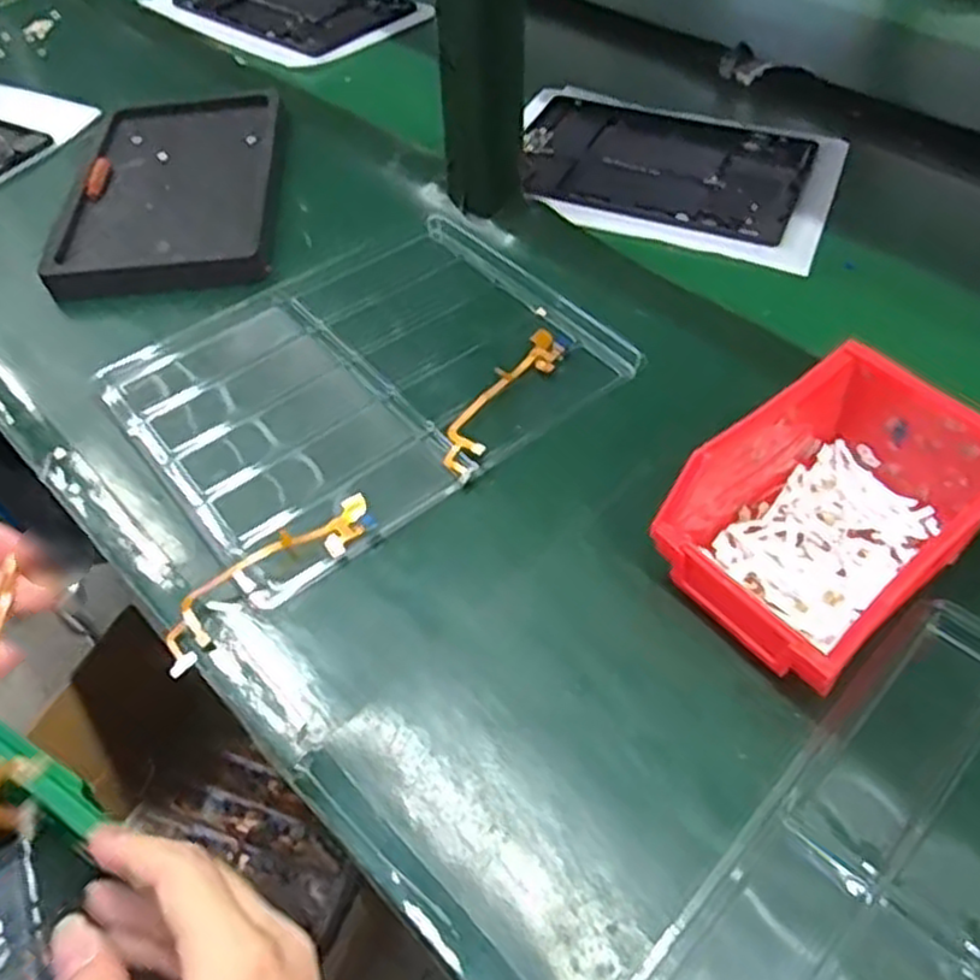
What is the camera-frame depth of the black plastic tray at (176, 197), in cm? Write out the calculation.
Edge pixels: (49, 235), (273, 233)
True size across the line of sight: about 18.0 cm
Size in the image = sqrt((273 - 49)^2 + (235 - 233)^2) = 224 px
Focal length: about 840 px
Depth = focal length * true size / size in the image = 840 * 18.0 / 224 = 67.5 cm
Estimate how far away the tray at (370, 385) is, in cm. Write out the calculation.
Edge pixels: (215, 557), (593, 316)
True size across the line of sight: about 28.3 cm
Size in the image = sqrt((593 - 215)^2 + (557 - 316)^2) = 448 px
Depth = focal length * true size / size in the image = 840 * 28.3 / 448 = 53.1 cm
